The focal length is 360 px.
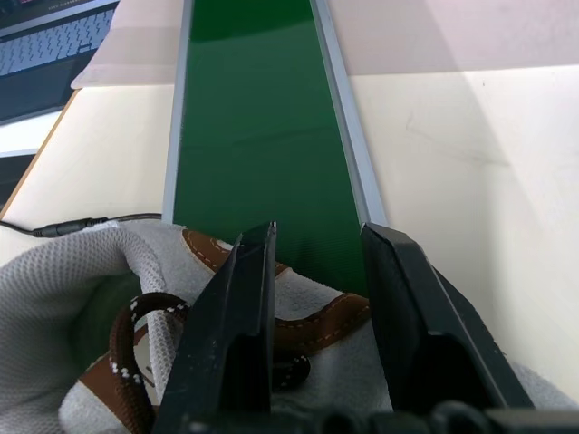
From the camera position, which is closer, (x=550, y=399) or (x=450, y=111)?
(x=550, y=399)

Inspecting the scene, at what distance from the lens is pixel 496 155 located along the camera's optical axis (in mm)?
212

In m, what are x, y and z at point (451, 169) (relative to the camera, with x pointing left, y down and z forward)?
(-0.095, -0.028, 0.211)

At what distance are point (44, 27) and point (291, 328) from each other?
2.357 feet

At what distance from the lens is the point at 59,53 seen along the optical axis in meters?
0.536

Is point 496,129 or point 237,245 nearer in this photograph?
point 237,245

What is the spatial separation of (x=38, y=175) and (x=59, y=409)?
25.1 cm

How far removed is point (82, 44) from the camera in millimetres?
535

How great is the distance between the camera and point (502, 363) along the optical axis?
63 millimetres

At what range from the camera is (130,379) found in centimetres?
6.8

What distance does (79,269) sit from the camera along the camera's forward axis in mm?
94

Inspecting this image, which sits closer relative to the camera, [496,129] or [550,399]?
[550,399]

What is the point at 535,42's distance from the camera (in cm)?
25.5

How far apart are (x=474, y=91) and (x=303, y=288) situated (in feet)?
0.698

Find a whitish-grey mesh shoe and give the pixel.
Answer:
[53,308]

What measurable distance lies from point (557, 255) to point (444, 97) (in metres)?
0.124

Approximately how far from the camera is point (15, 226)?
246mm

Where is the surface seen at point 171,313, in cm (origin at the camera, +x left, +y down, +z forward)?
(2.7, 2.2, 8.2)
